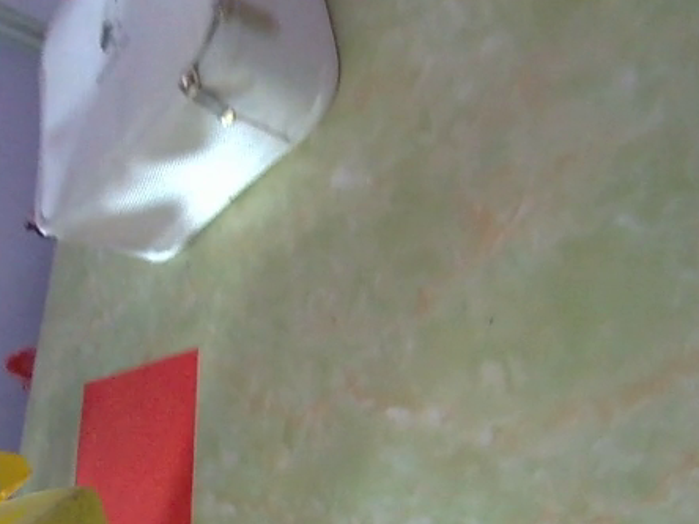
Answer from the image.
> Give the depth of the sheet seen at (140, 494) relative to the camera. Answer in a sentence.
The sheet seen at (140, 494) appears at a camera distance of 473 mm.
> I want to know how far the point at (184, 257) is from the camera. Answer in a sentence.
Seen from the camera, the point at (184, 257) lies at a depth of 500 mm.
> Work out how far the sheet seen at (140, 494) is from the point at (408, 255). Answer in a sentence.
A straight line from the sheet seen at (140, 494) to the point at (408, 255) would be 300 mm long.
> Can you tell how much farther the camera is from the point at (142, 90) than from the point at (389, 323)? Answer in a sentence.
The range offset of the point at (142, 90) beyond the point at (389, 323) is 66 mm.
